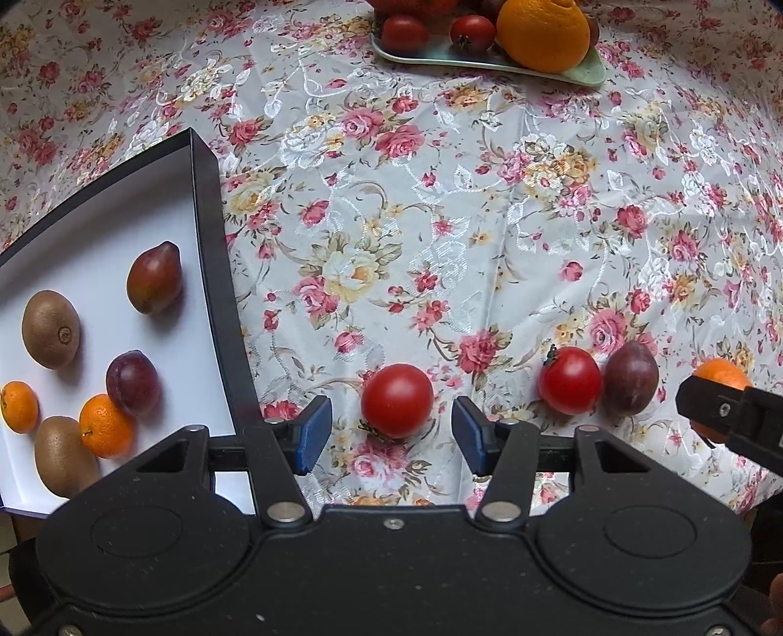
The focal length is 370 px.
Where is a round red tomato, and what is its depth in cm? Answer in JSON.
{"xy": [398, 400], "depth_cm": 16.1}
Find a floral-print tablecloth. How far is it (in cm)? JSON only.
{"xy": [441, 220], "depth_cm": 19.8}
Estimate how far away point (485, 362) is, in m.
0.187
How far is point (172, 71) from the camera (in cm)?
22.7
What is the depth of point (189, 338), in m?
0.189
